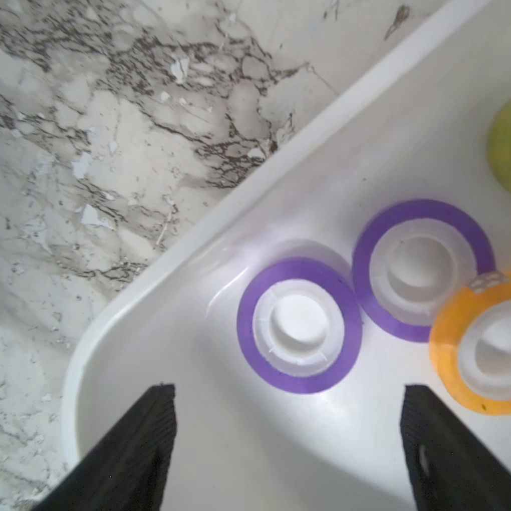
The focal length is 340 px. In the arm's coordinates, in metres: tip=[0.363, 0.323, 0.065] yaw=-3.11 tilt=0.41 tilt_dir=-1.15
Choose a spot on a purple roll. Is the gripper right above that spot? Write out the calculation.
Purple roll: pixel (298, 268)
Going straight down, the gripper lands at: (300, 330)
Gap right in the picture ≈ -0.001 m
Gap up in the picture ≈ 0.027 m
Picture right, in the arm's axes = (cos(yaw), sin(yaw)) = (cos(-3.11), sin(-3.11)) = (-1.000, -0.032)
Picture up, in the arm's axes = (-sin(yaw), cos(yaw)) = (0.032, -1.000)
Move = gap right × picture right + gap up × picture up = -0.001 × (-1.000, -0.032) + 0.027 × (0.032, -1.000) = (0.002, -0.027) m
Goal = tip + move = (0.363, 0.323) + (0.002, -0.027) = (0.365, 0.296) m
Distance to move = √(0.002² + (-0.027)²) = 0.027 m
Lined up (within 0.02 m)? 0.027 ≥ 0.02, so no
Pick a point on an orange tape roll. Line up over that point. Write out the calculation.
Orange tape roll: pixel (508, 328)
Going straight down, the gripper lands at: (300, 330)
Gap right in the picture ≈ 0.080 m
Gap up in the picture ≈ 0.008 m
Picture right, in the arm's axes = (cos(yaw), sin(yaw)) = (cos(-3.11), sin(-3.11)) = (-1.000, -0.032)
Picture up, in the arm's axes = (-sin(yaw), cos(yaw)) = (0.032, -1.000)
Move = gap right × picture right + gap up × picture up = 0.080 × (-1.000, -0.032) + 0.008 × (0.032, -1.000) = (-0.080, -0.011) m
Goal = tip + move = (0.363, 0.323) + (-0.080, -0.011) = (0.283, 0.312) m
Distance to move = √((-0.080)² + (-0.011)²) = 0.081 m
Already lined up (within 0.02 m)? 0.081 ≥ 0.02, so no
